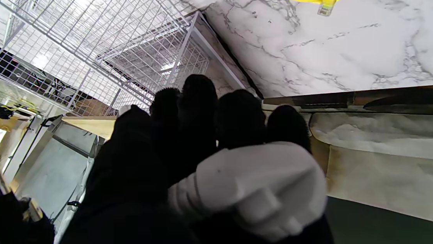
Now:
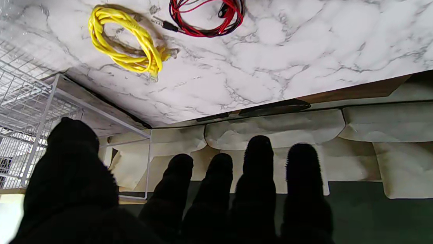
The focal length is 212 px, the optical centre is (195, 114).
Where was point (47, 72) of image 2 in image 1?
[187, 9]
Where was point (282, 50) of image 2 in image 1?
out of view
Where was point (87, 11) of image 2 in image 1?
out of view
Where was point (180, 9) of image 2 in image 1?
out of view
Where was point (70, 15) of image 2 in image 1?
out of view
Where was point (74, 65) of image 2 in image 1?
[218, 0]
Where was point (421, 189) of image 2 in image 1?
out of view
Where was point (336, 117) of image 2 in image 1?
out of view
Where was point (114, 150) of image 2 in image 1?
hidden
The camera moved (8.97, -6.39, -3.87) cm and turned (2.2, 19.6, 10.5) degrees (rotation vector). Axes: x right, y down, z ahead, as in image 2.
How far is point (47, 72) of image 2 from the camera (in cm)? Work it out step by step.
In image 1: (187, 9)
Lens distortion: small
Corrected for the turn = (187, 9) rotated by (-2.2, -19.6, -10.5) degrees = (91, 20)
Shift in y = 20 − 72 = -52 px
Pixels from centre = 20 − 114 = -94 px
Depth = (focal length × move down − pixels from centre × move ahead) / shift = (212 × (-6.39) − (-94) × (-3.87)) / (-52) = (-1354.68 − 363.78) / (-52) = -1718.46 / (-52) = 33.0 cm
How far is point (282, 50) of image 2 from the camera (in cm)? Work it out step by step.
In image 1: out of view, so can't triangulate
Depth by eye ≈ 28.8 cm
